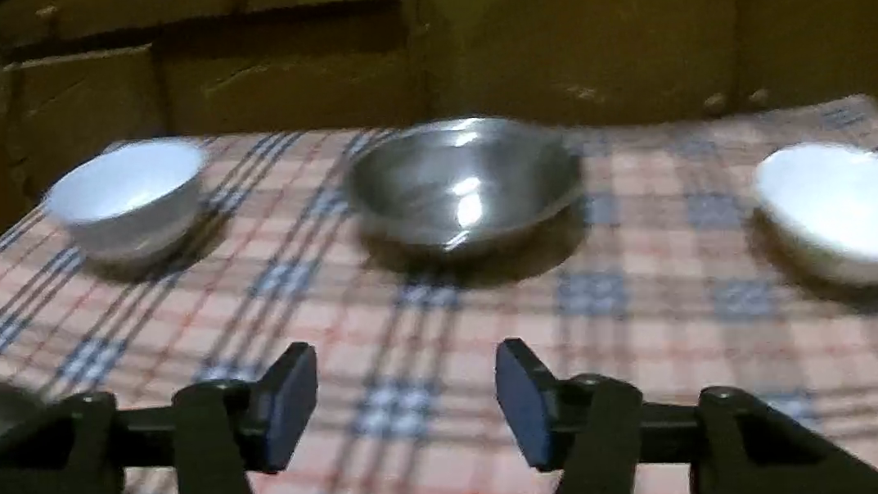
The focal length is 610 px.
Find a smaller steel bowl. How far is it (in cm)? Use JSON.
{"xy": [466, 185], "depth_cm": 45.8}
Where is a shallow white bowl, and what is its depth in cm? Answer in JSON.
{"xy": [852, 215], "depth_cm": 35.7}
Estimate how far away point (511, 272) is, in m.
0.384
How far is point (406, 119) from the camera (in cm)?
75.8
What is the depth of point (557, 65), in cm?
67.0
